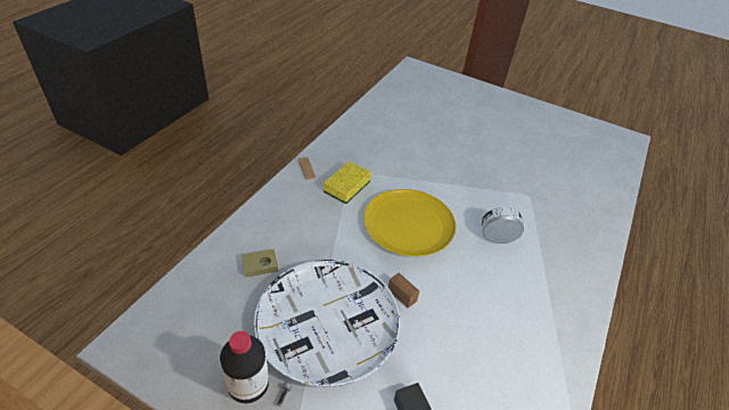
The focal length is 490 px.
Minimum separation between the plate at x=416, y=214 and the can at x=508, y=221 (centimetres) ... 5.5
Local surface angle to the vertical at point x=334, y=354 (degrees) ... 90
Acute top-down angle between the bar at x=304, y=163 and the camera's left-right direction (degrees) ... 71
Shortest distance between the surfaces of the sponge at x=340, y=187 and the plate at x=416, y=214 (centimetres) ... 4.6
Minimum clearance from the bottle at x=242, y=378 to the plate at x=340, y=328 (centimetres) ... 0.7
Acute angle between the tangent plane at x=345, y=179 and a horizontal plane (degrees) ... 0
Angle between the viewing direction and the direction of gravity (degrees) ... 46
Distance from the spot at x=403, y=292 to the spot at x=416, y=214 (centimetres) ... 24.3
